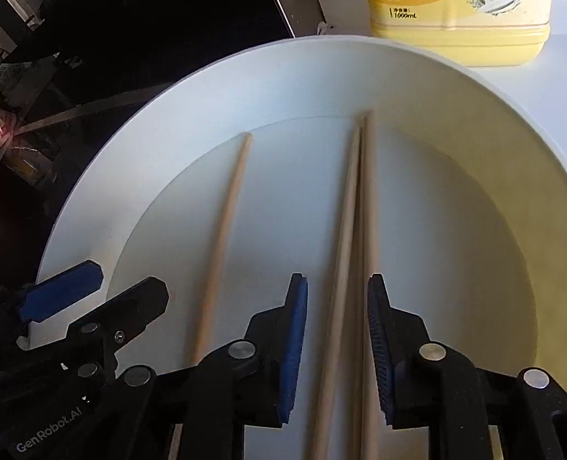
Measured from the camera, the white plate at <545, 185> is 9.8 centimetres away.
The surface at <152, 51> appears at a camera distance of 30.3 centimetres.
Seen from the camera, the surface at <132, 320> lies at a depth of 12.9 centimetres.
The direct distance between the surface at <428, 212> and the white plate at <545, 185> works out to 6.5 centimetres.
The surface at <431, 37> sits 19.1 centimetres from the camera.
